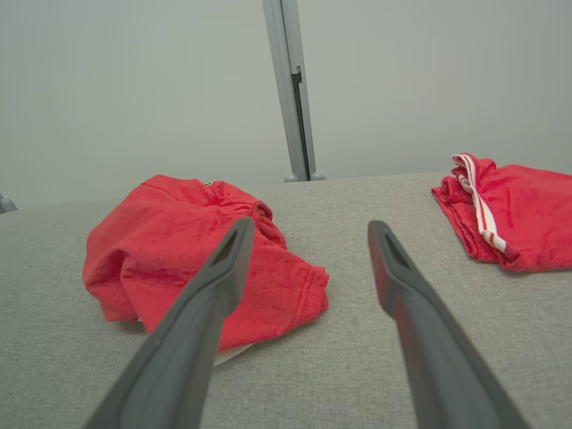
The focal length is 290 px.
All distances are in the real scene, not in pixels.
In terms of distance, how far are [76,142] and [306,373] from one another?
35.17 inches

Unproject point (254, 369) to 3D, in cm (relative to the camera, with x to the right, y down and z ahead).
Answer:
(-2.2, 11.1, 21.2)

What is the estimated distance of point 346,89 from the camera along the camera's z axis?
0.61 metres

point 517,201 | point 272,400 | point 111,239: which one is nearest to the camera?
point 272,400

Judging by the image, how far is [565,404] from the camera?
154 mm

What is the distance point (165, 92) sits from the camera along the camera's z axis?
69.0cm

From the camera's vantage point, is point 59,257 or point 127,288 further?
point 59,257

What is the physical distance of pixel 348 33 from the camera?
0.56 metres

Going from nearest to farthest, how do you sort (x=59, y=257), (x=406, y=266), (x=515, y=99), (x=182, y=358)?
(x=182, y=358) → (x=406, y=266) → (x=59, y=257) → (x=515, y=99)

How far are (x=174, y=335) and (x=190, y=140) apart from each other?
0.75 m

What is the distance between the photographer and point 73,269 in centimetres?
34.7

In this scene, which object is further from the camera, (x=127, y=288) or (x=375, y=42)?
(x=375, y=42)

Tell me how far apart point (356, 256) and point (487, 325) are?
12.2cm

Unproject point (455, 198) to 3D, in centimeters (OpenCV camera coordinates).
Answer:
(19.6, -1.9, 31.9)

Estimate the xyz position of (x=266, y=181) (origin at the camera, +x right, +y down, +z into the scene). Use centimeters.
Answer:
(-5.0, -8.8, 77.3)

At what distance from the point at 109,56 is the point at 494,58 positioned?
81.8 centimetres

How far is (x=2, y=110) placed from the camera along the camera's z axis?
801mm

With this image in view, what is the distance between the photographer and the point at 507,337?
19.3 cm

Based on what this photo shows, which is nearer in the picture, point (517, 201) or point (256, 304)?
point (256, 304)

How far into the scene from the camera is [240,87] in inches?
25.71

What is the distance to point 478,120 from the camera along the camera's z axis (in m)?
0.59

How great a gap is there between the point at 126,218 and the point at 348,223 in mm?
219

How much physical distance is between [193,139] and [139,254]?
0.59 m
